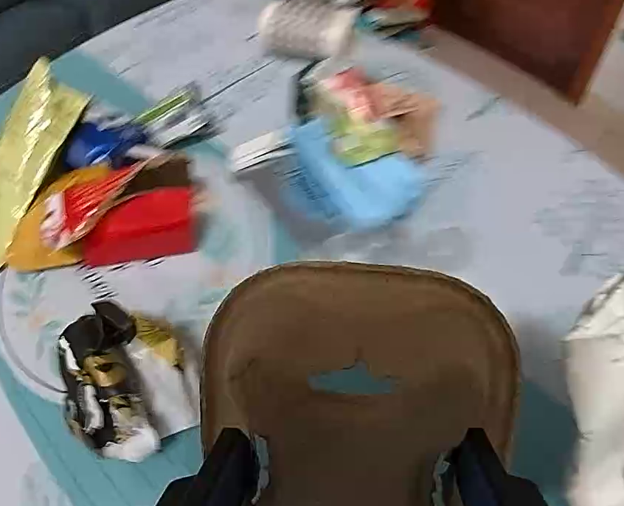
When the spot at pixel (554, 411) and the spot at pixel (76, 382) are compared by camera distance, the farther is the spot at pixel (554, 411).
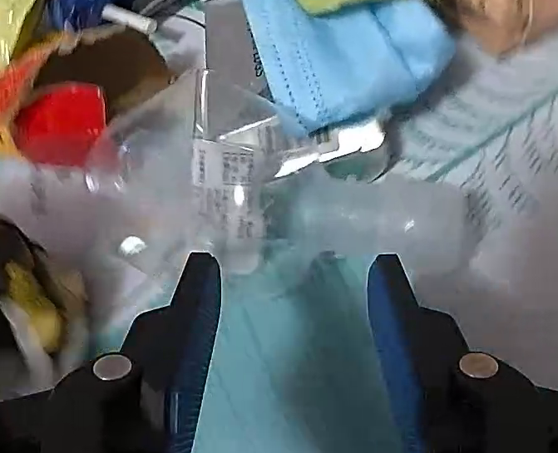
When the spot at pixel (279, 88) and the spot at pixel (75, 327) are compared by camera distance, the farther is the spot at pixel (75, 327).
